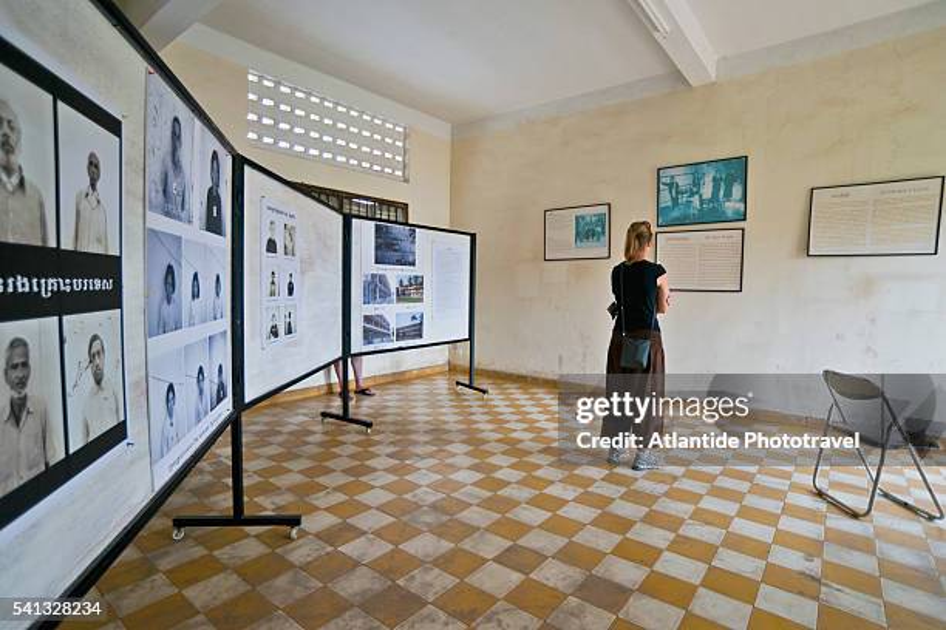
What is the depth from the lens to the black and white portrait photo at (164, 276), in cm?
128.0
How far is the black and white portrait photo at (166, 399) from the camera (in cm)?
132.6
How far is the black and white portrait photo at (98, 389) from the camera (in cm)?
92.3
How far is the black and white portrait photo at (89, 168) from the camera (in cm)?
89.6
